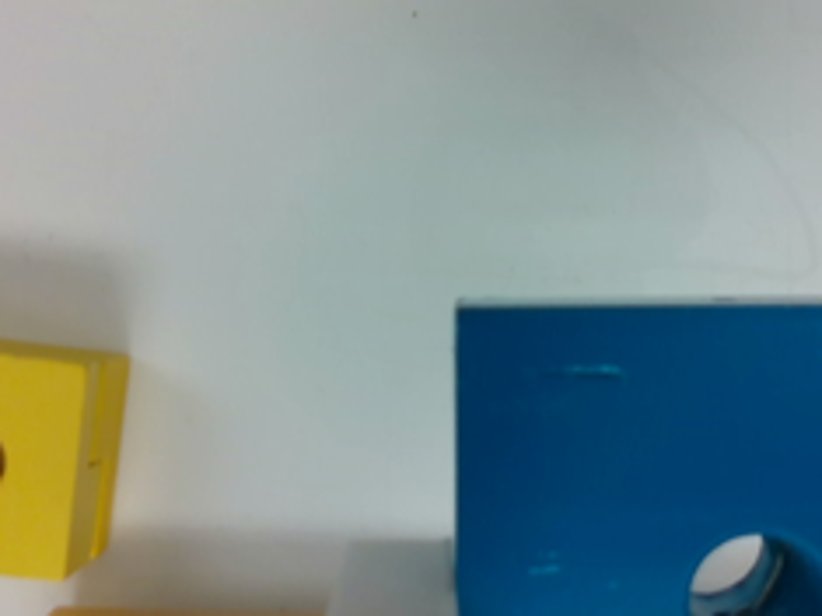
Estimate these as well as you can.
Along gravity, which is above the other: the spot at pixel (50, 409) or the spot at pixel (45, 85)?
The spot at pixel (50, 409).
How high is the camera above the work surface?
10.7 inches.
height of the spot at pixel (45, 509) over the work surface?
1.1 inches.
